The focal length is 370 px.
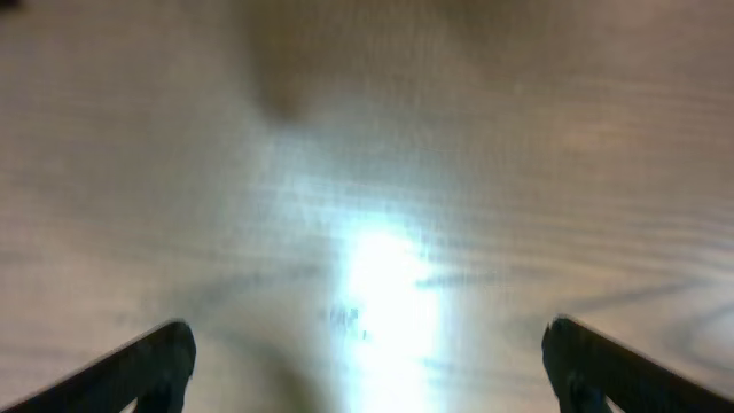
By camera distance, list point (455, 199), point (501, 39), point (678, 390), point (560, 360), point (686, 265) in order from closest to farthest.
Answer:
1. point (678, 390)
2. point (560, 360)
3. point (501, 39)
4. point (455, 199)
5. point (686, 265)

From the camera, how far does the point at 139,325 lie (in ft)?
0.691

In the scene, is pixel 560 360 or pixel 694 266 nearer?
pixel 560 360

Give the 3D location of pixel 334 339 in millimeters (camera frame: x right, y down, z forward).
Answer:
(-21, 78, 220)

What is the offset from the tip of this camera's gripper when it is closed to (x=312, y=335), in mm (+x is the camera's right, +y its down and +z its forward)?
(-33, 41, 123)

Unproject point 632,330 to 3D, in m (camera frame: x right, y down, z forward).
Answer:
(0.161, 0.076, 0.227)

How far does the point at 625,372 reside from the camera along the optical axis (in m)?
0.068

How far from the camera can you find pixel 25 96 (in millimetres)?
161

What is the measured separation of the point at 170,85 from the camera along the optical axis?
16.2 centimetres

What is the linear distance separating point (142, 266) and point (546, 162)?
214mm

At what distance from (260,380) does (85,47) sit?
0.197 m

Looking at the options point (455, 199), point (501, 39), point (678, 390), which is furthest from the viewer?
point (455, 199)

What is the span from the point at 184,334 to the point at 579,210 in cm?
18.8

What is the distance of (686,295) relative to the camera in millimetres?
218

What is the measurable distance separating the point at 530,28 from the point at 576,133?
2.15 inches

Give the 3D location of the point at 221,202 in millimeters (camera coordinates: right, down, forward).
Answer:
(-73, -2, 184)

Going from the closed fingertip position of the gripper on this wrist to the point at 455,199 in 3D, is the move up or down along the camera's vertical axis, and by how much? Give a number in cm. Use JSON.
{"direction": "up", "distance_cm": 3.8}

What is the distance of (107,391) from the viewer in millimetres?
66

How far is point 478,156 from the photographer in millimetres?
180

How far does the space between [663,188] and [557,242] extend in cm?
5.8

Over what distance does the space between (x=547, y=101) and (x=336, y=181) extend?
0.345 ft

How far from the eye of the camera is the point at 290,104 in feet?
0.549

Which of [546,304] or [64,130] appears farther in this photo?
[546,304]

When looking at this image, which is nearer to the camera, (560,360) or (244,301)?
(560,360)

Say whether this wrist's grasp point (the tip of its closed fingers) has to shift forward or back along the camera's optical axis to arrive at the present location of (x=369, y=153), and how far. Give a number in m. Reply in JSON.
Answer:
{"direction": "forward", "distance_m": 0.082}

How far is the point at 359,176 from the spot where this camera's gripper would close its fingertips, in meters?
0.099

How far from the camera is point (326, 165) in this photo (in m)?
0.179
